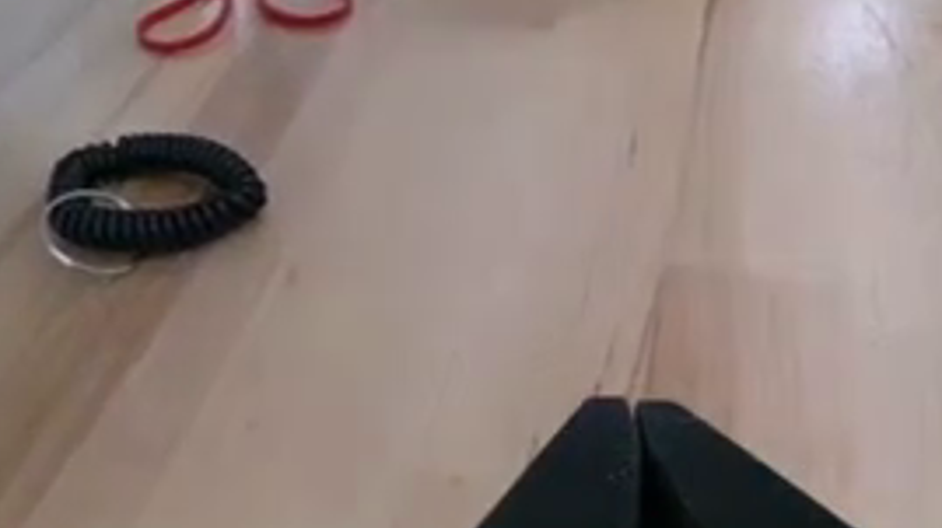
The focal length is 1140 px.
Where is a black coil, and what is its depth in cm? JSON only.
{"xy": [131, 232], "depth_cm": 27.3}
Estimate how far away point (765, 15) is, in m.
0.371
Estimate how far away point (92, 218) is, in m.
0.275
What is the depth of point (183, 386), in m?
0.247
